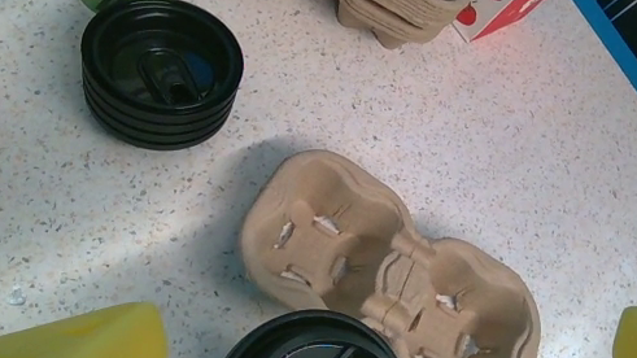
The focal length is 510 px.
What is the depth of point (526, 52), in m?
0.559
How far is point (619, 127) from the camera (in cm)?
57.9
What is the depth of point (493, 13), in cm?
48.5
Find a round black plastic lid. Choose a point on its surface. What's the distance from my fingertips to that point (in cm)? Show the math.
Where the fingertips would meet: at (388, 331), depth ≈ 9.3 cm
Round black plastic lid: at (164, 61), depth ≈ 31.3 cm
Ahead = object depth − fingertip depth = 31.3 − 9.3 = 22.0 cm
Right of the fingertips ≈ -13.6 cm
Down from the fingertips ≈ -8.7 cm
Distance = √(ahead² + right² + down²) = √(22.0² + (-13.6)² + (-8.7)²) = 27.3 cm
